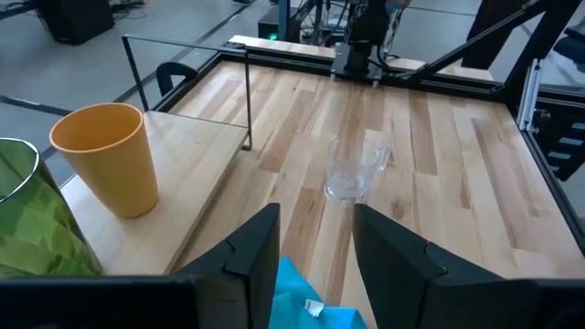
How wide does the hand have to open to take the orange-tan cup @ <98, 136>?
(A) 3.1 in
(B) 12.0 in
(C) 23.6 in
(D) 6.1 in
A
